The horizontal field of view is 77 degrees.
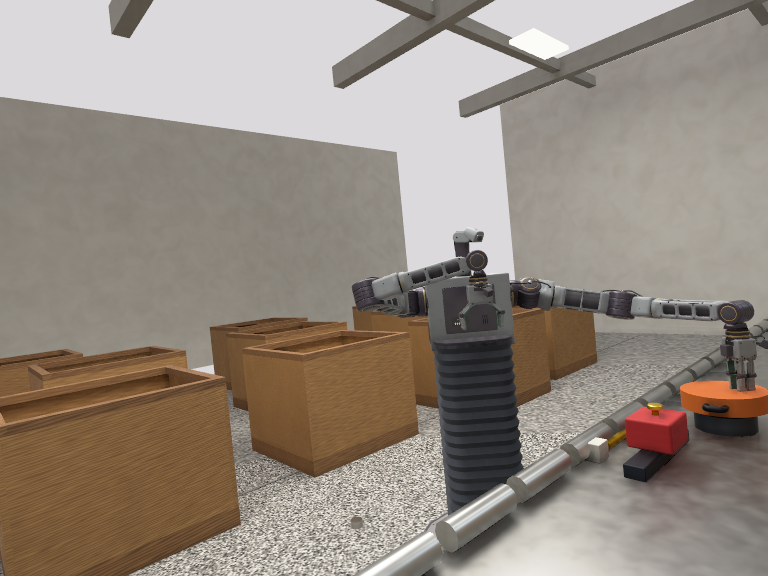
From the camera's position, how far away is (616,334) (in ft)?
28.18

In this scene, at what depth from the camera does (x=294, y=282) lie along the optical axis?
10906mm

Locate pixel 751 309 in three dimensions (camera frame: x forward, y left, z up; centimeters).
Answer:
(150.2, -114.8, -6.7)

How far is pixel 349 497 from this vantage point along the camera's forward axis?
125.77 inches

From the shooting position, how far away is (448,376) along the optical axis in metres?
1.90

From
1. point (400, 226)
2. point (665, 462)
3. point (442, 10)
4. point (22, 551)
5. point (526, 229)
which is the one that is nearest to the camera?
point (665, 462)

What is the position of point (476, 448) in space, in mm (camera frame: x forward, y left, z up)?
(1898, -365, -634)

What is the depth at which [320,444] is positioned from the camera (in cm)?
361.6

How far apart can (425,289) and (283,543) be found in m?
1.76

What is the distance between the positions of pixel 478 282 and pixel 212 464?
2.12 metres

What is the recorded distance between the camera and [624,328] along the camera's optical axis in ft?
28.47

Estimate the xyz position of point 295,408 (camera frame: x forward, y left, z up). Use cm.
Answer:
(368.9, 67.9, -92.5)

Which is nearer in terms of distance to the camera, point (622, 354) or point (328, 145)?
point (622, 354)

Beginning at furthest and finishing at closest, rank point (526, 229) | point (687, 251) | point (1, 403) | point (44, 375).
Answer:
point (526, 229) > point (687, 251) > point (44, 375) > point (1, 403)

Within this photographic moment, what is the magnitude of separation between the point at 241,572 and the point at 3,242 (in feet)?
24.66

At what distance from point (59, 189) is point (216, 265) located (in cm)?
289.9

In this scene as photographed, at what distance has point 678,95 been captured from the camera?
304.48 inches

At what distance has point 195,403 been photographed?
281.6cm

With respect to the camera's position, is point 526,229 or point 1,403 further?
point 526,229

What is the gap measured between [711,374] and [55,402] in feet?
12.49

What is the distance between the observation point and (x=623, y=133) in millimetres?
8399

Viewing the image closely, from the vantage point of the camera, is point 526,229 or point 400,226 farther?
point 400,226

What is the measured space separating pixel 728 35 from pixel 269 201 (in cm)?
859.0
